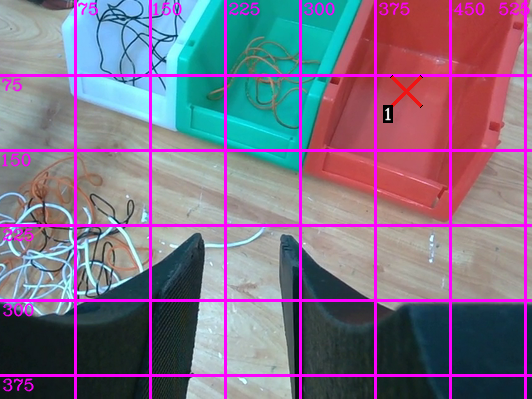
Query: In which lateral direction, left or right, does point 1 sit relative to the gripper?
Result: Right.
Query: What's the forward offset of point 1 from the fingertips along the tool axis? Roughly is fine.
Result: 22 cm.
